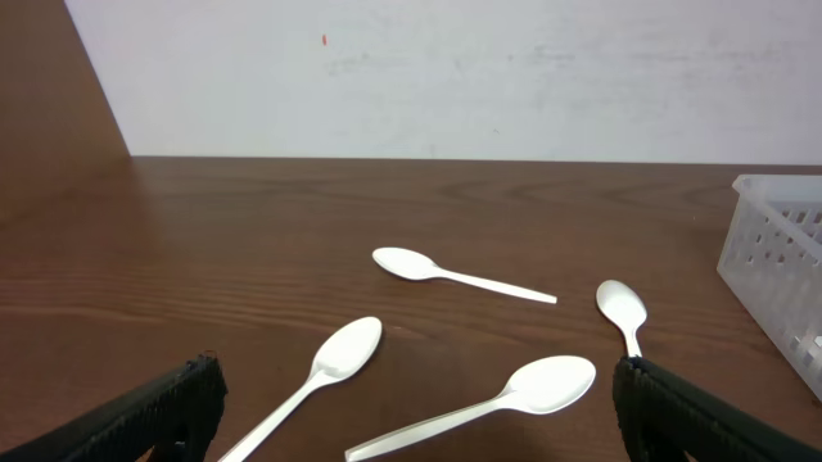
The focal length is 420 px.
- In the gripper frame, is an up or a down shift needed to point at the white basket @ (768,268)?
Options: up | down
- down
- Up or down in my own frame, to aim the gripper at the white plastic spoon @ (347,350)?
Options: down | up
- down
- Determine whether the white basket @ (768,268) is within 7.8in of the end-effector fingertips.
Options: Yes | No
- No
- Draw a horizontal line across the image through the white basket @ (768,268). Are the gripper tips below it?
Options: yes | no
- yes
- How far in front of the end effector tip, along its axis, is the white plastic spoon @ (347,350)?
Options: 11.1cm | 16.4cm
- 16.4cm
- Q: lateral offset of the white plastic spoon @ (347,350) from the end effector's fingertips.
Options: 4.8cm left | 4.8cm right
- 4.8cm left
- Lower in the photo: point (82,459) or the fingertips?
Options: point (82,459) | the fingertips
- point (82,459)
